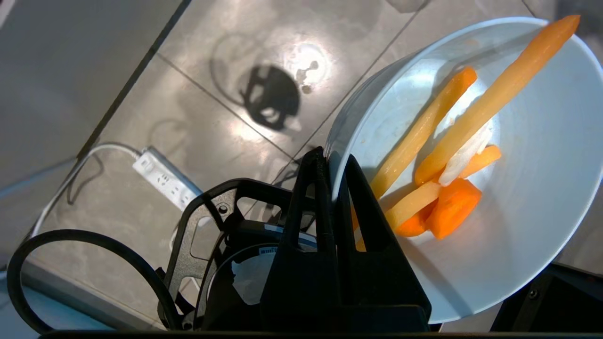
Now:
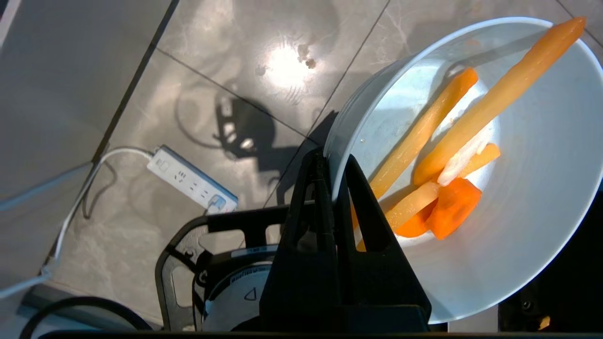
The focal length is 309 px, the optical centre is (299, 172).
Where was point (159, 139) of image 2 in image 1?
[148, 140]
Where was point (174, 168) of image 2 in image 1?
[158, 171]
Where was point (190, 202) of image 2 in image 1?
[170, 205]
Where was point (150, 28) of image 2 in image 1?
[148, 40]
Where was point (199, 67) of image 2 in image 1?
[196, 77]
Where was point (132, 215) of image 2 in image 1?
[113, 207]
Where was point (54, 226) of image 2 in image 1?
[34, 212]
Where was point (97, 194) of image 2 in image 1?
[83, 183]
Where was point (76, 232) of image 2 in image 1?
[58, 215]
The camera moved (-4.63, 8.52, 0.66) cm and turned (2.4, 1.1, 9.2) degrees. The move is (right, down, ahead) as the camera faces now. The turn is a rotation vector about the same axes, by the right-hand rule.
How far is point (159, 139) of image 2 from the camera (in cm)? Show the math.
Same point in image 1: (148, 140)
Lens distortion: small
Corrected for the turn = (148, 140) rotated by (-2.4, -1.1, -9.2) degrees = (139, 178)
Shift in y = 178 − 139 = 39 px
Pixels from centre = 178 − 172 = 6 px
Depth = (focal length × move down − pixels from centre × move ahead) ÷ shift = (309 × 8.52 − 6 × 0.66) ÷ 39 = (2632.68 − 3.96) ÷ 39 = 2628.72 ÷ 39 = 67.4 cm
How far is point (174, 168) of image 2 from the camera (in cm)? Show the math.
Same point in image 1: (158, 171)
Lens distortion: small
Corrected for the turn = (158, 171) rotated by (-2.4, -1.1, -9.2) degrees = (153, 207)
Shift in y = 207 − 168 = 39 px
Pixels from centre = 207 − 172 = 35 px
Depth = (focal length × move down − pixels from centre × move ahead) ÷ shift = (309 × 8.52 − 35 × 0.66) ÷ 39 = (2632.68 − 23.1) ÷ 39 = 2609.58 ÷ 39 = 66.9 cm
